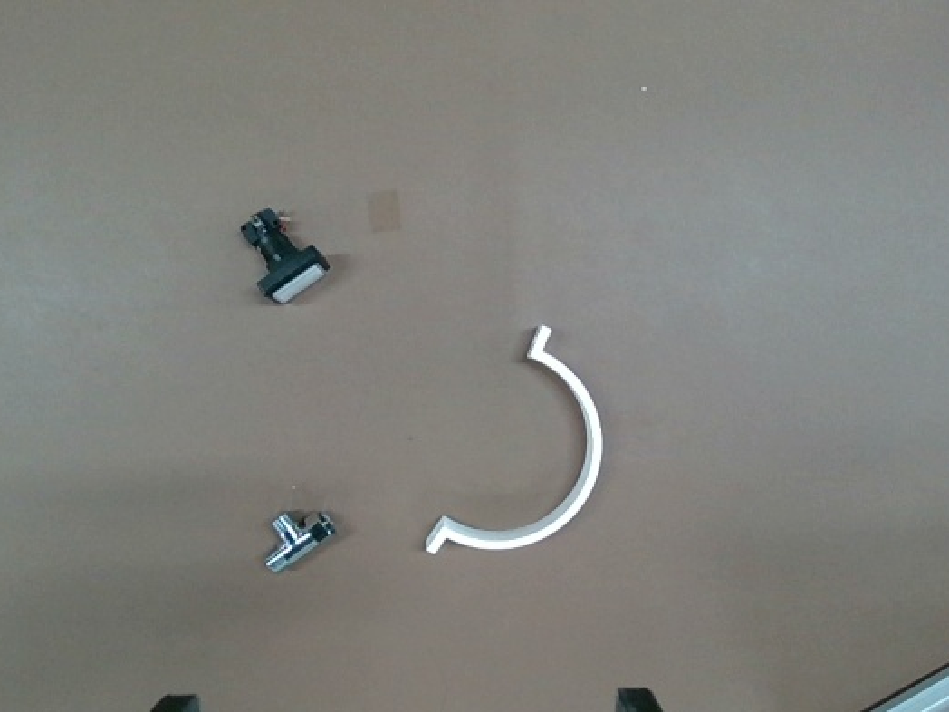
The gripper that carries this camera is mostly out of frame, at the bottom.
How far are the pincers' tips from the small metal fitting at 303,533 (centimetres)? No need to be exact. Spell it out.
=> thirty-nine centimetres
